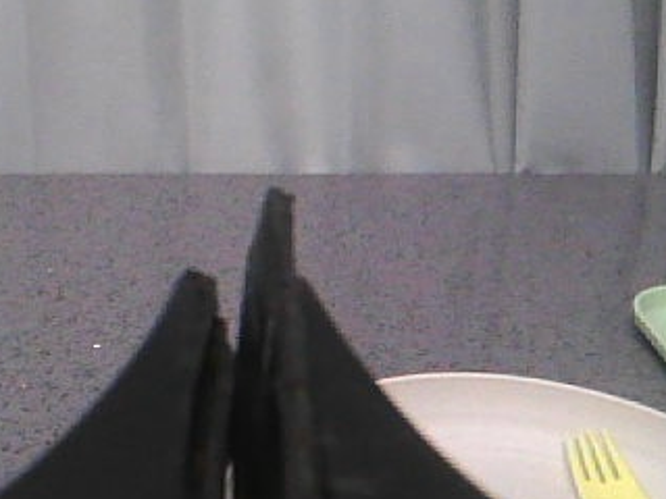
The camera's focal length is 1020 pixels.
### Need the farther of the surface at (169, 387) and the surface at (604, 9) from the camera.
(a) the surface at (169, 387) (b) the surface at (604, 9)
b

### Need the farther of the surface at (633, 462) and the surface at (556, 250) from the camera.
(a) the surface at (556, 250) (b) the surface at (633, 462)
a

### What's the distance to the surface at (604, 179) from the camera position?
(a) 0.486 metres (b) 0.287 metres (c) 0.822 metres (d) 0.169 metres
c

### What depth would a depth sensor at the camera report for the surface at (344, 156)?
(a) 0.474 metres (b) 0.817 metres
b

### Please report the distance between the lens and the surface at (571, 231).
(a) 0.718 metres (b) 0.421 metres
a

